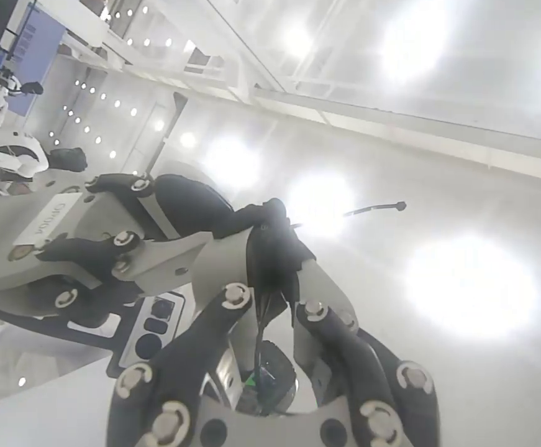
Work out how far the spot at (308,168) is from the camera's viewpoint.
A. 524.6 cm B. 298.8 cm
A
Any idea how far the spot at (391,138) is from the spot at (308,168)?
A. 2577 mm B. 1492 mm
B
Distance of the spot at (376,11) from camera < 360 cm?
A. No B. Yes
A
